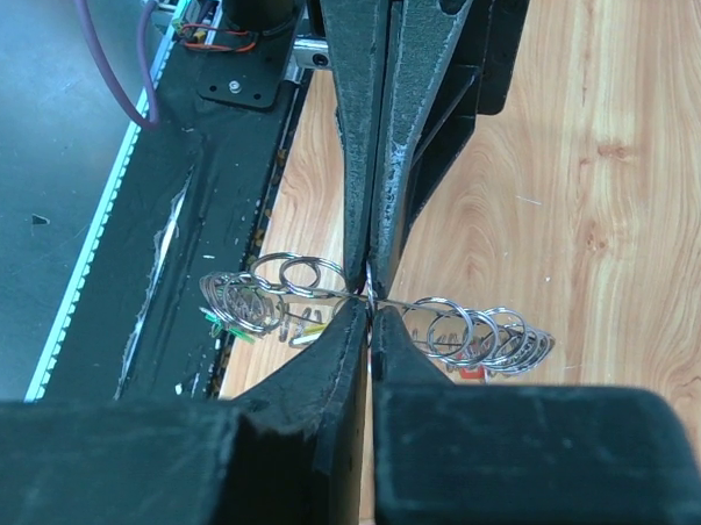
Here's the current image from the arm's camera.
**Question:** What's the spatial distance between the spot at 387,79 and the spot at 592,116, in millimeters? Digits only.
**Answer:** 390

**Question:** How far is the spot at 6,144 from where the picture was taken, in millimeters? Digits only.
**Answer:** 447

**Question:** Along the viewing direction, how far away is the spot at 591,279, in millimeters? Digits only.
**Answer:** 401

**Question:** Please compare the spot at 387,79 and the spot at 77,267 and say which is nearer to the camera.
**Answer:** spot at 387,79

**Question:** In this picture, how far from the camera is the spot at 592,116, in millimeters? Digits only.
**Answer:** 441

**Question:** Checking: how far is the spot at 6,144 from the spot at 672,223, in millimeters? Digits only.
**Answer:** 580

